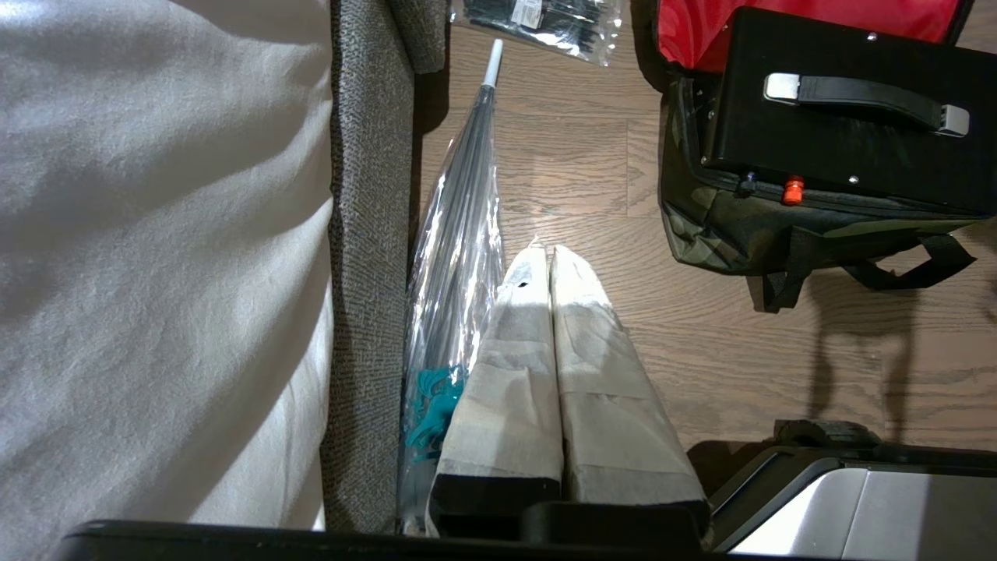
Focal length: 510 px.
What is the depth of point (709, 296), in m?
0.626
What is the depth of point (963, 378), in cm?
60.5
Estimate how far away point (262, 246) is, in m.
0.230
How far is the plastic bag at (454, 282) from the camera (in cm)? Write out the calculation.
Actual span ≈ 48.5 cm
Edges: (400, 518), (493, 119)
Apparent span = sqrt((493 - 400)^2 + (518 - 119)^2) = 410 px
Distance from the camera = focal length * actual span / apparent span = 510 * 48.5 / 410 = 60.3 cm
